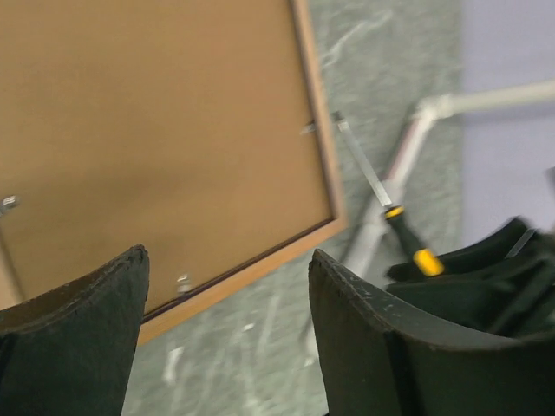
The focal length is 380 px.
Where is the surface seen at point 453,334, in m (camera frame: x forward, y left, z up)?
(0.071, -0.032, -0.023)

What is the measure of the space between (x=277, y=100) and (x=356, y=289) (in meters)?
0.30

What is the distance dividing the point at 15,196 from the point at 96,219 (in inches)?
2.05

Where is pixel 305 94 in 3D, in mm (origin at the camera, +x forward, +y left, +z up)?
(405, -29, 121)

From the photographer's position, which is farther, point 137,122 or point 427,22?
point 427,22

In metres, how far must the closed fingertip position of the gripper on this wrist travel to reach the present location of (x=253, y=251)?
0.21

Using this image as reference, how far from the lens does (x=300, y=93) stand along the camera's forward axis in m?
0.40

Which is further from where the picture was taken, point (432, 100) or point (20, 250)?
point (432, 100)

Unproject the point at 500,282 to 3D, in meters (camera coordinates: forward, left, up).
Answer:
(0.288, -0.164, -0.055)

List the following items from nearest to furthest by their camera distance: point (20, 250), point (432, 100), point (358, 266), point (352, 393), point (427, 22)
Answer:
point (352, 393) → point (20, 250) → point (358, 266) → point (432, 100) → point (427, 22)

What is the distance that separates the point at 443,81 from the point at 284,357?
1.743ft

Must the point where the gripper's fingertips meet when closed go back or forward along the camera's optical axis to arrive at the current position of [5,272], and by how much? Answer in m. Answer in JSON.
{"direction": "forward", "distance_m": 0.064}

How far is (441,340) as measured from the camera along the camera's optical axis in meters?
0.07

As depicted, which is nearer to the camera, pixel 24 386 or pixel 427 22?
pixel 24 386

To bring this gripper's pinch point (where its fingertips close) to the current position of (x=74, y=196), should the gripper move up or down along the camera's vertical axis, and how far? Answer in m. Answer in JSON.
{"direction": "up", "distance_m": 0.026}

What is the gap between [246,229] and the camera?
0.35m

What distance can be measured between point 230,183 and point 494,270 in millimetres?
221

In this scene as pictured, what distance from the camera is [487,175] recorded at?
735 mm

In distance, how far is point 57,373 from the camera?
0.237ft

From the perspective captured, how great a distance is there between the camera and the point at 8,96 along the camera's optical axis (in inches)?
8.41

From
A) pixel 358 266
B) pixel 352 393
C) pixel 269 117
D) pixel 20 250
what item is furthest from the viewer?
pixel 358 266

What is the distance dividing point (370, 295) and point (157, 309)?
0.23 meters

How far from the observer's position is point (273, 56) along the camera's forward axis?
0.37 meters

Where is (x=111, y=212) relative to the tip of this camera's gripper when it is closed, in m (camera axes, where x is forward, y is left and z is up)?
(0.110, 0.100, 0.015)

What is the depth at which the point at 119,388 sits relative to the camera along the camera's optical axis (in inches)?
4.33

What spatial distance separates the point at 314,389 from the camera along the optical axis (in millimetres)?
430

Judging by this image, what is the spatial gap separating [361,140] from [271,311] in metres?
0.25
